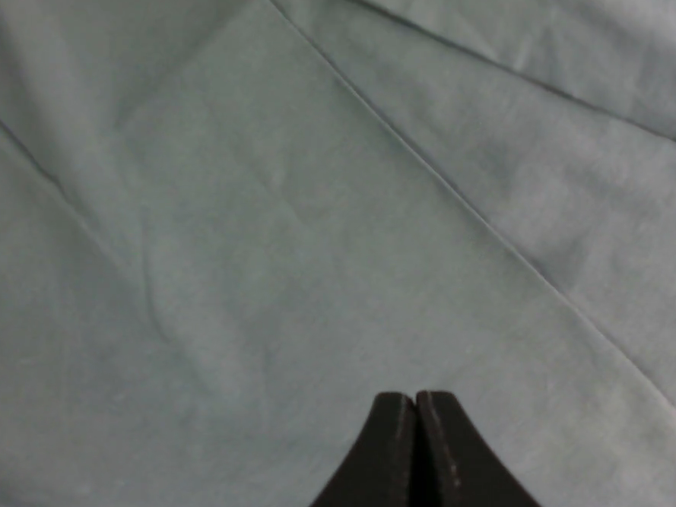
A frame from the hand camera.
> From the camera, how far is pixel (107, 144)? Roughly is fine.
25 centimeters
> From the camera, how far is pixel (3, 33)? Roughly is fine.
25 centimeters
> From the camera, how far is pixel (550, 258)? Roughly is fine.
24 centimeters
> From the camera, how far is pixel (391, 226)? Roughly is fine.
25 centimeters
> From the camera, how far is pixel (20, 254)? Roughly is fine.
24 centimeters
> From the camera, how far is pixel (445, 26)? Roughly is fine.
25 centimeters
